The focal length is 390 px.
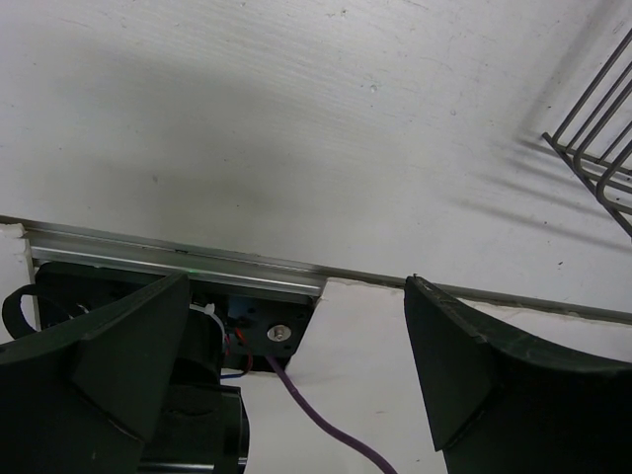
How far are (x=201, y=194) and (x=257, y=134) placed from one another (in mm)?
53

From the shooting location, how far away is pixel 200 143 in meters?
0.23

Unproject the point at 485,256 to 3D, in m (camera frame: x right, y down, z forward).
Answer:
(0.143, 0.013, 0.312)

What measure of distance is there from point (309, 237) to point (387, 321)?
11.8 cm

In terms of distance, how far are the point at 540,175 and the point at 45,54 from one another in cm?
30.7

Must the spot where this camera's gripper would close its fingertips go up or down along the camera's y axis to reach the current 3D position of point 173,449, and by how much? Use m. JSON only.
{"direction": "down", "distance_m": 0.083}

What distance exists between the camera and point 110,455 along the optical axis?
0.09 m

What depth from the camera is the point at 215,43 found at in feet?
0.64

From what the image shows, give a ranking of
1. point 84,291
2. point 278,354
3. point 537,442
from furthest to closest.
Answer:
point 278,354 → point 84,291 → point 537,442

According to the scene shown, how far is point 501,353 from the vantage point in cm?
7.5

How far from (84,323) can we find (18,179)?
18.3 centimetres

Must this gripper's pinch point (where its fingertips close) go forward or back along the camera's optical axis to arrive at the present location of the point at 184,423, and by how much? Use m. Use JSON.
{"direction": "forward", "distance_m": 0.042}

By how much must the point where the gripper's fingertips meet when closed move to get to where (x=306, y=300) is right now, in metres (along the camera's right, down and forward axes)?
(0.004, 0.032, 0.164)

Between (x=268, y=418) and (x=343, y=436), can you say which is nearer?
(x=343, y=436)

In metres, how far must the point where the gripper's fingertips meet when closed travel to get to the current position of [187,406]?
0.10

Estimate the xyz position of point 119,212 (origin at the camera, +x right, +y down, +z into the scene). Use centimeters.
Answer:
(-12.0, -1.8, 24.5)

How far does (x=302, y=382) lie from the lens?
381mm

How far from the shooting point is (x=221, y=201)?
0.25 meters

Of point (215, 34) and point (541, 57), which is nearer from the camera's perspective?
point (215, 34)

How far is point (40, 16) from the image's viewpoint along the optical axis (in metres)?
0.18

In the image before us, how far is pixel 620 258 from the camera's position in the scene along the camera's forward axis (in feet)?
1.10

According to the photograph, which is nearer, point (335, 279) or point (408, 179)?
point (408, 179)

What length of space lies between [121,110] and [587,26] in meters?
0.26

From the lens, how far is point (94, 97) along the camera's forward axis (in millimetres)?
202

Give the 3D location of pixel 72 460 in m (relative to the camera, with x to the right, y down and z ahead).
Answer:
(-0.050, 0.047, 0.081)

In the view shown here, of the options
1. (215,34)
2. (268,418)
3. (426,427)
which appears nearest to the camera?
(215,34)

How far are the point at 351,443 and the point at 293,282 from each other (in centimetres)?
13.0
